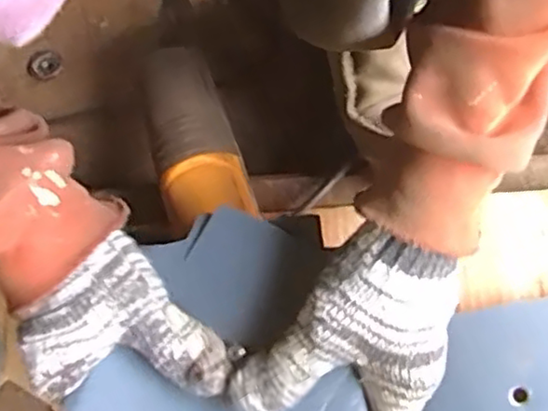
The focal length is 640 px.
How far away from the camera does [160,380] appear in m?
0.382

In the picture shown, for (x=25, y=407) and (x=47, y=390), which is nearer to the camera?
(x=47, y=390)

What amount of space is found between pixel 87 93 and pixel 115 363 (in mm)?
297

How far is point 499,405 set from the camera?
1.364ft

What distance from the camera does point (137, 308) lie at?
1.217 feet

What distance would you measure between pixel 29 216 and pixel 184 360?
0.111 meters

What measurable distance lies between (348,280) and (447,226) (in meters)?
0.059

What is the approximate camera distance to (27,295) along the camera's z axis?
37.3cm

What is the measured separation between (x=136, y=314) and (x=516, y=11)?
25.1cm

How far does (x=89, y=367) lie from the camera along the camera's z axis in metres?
0.379

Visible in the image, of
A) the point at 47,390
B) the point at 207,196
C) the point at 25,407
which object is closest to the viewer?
the point at 47,390

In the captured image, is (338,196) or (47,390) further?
(338,196)

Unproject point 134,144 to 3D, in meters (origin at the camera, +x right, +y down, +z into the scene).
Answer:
(-0.116, -0.055, 0.588)

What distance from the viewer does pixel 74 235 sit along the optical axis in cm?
37.6

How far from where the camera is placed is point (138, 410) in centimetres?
37.5

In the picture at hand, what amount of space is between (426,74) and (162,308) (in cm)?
19.4

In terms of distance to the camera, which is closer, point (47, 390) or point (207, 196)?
point (47, 390)

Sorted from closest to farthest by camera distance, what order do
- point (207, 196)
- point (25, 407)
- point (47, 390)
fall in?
point (47, 390) < point (207, 196) < point (25, 407)

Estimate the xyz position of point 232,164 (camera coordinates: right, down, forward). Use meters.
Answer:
(-0.026, -0.030, 0.460)

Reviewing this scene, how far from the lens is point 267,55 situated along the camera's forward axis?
23.15 inches

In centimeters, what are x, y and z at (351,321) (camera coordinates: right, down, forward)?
(4.1, 5.9, 33.5)

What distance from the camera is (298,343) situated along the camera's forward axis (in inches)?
13.70

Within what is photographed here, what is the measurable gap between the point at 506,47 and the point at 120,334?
25.4 centimetres
